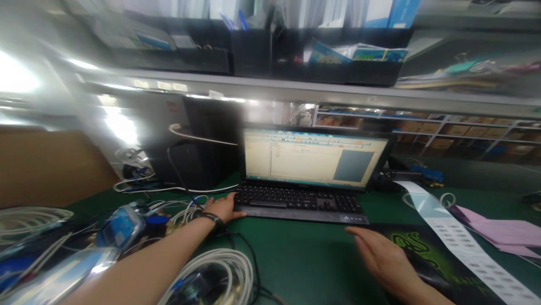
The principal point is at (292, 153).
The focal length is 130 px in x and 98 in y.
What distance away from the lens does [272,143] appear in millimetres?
404

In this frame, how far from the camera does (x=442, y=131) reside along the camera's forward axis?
443.6cm

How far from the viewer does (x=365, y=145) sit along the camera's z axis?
0.382m

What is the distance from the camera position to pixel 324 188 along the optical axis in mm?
502

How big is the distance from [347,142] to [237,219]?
43.0 cm

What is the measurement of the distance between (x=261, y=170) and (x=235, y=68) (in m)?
0.361

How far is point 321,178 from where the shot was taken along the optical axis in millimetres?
453

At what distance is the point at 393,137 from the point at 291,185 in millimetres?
390

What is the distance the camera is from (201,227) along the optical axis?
259mm

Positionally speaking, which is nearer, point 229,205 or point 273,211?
point 229,205

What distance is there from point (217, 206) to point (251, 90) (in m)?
0.398

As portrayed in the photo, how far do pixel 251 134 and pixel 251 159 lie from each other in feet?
0.367

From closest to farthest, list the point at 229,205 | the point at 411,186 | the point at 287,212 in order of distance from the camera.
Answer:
the point at 229,205
the point at 287,212
the point at 411,186

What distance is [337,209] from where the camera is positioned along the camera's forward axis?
1.378 ft

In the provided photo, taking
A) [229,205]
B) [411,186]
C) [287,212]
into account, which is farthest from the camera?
[411,186]

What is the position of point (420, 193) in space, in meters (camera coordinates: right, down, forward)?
(0.462, 0.194, 0.484)

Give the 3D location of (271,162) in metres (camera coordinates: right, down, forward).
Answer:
(-0.071, 0.039, 0.439)

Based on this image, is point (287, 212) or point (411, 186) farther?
point (411, 186)

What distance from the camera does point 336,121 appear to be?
4.180 m

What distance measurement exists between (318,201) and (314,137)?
0.924 ft

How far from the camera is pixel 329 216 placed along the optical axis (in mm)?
401

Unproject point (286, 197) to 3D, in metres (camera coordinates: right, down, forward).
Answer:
(-0.023, 0.197, 0.450)
